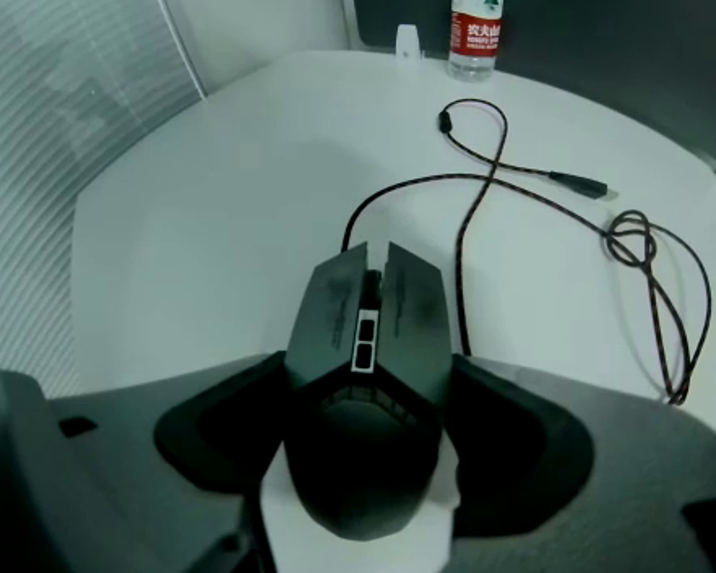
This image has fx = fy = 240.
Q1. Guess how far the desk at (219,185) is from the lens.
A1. Roughly 19.9cm from the viewpoint.

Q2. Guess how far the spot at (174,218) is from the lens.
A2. Roughly 19.0cm from the viewpoint.

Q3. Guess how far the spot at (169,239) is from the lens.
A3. Roughly 17.9cm from the viewpoint.

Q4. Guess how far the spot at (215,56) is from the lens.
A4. Roughly 33.4cm from the viewpoint.

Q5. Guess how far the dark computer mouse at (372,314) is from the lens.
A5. Roughly 10.8cm from the viewpoint.

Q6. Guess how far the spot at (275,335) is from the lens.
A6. Roughly 13.0cm from the viewpoint.

